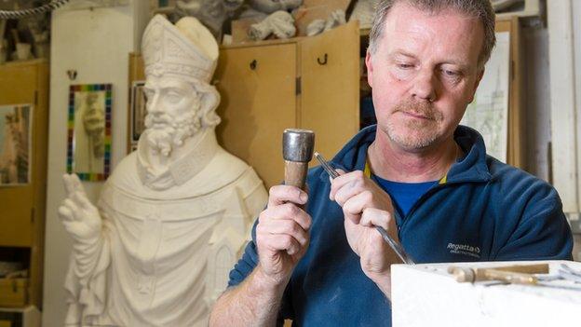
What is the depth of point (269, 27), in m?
3.324
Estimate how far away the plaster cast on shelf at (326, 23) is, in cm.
323.2
